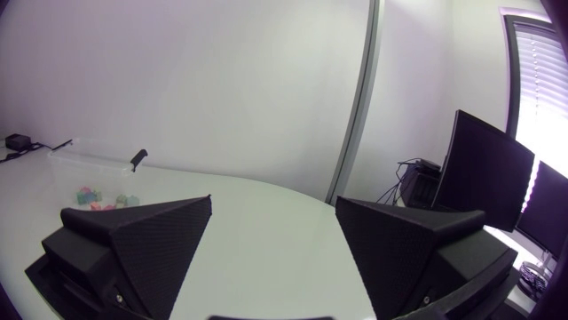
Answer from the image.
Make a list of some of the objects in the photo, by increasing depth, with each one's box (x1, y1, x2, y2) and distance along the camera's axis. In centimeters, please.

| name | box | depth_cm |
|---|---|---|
| small colored block | [126, 196, 139, 207] | 41.2 |
| black electronic device | [400, 159, 440, 209] | 84.2 |

